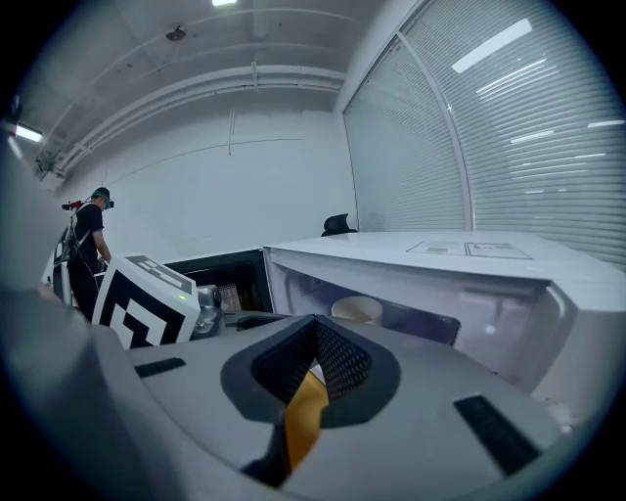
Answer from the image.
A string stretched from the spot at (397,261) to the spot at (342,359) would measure 7.2 centimeters.
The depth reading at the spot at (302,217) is 181.2 centimeters.
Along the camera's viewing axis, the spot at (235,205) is 163.9 centimeters out.
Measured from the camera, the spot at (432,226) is 74.7 centimeters away.
